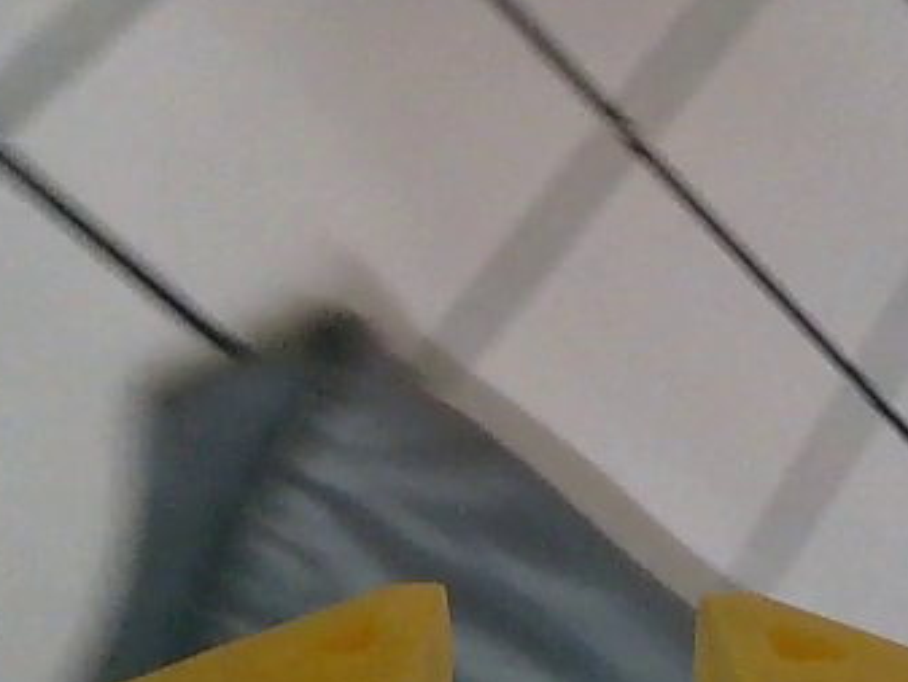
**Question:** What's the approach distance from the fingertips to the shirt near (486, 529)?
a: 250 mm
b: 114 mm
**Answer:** b

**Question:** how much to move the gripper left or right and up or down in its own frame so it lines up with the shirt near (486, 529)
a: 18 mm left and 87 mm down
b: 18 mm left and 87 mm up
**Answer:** a

